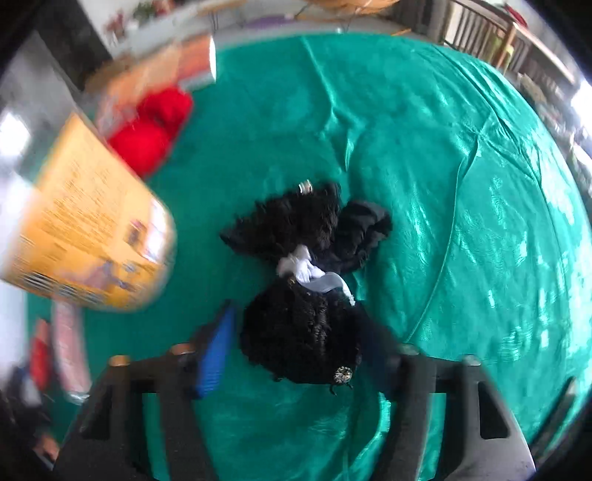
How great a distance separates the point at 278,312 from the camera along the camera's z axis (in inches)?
4.06

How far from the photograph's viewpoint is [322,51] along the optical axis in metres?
0.22

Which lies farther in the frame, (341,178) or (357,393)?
(341,178)

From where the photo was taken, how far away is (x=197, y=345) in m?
0.07

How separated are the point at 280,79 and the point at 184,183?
15.4 centimetres

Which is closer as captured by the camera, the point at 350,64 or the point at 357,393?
the point at 357,393

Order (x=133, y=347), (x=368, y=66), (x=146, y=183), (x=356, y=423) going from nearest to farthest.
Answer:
1. (x=356, y=423)
2. (x=133, y=347)
3. (x=146, y=183)
4. (x=368, y=66)

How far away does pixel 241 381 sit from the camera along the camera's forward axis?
0.404 feet

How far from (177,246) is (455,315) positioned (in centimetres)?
20.3

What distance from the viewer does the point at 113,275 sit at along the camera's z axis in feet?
0.31

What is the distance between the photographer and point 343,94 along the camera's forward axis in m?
0.19

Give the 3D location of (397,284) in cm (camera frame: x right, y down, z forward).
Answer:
(6.5, 2.5, 13.0)

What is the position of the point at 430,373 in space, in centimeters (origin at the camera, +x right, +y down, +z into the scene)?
(4.7, 4.3, 5.8)

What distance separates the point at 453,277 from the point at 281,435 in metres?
0.15

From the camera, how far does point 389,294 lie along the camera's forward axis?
0.424ft

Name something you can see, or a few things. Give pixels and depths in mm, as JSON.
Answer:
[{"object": "green cloth", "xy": [463, 185], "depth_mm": 146}]

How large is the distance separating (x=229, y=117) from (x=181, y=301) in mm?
170

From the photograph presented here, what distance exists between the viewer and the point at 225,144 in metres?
0.18
